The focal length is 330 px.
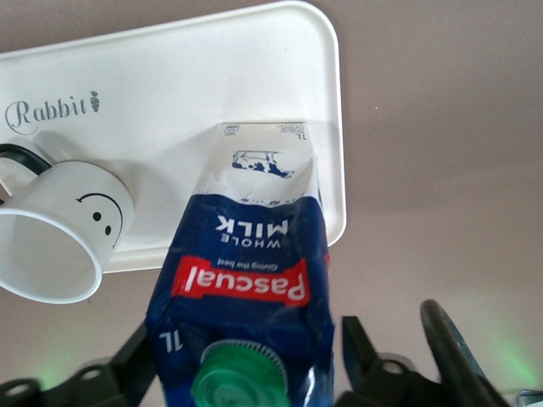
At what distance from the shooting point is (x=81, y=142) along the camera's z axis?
280mm

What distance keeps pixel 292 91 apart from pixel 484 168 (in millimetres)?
187

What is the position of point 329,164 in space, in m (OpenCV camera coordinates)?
(0.049, -0.036, 0.287)

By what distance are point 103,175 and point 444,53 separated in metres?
0.292

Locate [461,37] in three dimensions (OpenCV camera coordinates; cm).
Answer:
(13.6, -12.1, 23.5)

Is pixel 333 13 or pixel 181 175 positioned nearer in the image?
pixel 333 13

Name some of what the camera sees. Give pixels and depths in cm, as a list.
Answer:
- cup (59, 246): 28.0 cm
- tray (170, 85): 25.3 cm
- milk (247, 281): 13.6 cm

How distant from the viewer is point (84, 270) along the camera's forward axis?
10.57 inches

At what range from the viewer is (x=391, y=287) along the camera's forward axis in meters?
0.380

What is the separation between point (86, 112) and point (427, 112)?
278 mm

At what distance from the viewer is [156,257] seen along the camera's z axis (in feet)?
1.151

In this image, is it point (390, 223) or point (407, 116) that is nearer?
point (407, 116)

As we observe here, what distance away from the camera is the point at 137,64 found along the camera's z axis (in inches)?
9.64

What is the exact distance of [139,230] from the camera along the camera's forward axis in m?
0.333

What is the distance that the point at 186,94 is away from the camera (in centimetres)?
25.8

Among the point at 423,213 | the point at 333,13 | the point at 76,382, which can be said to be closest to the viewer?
the point at 76,382

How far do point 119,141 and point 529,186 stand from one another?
372 millimetres

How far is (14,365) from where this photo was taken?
0.484 meters
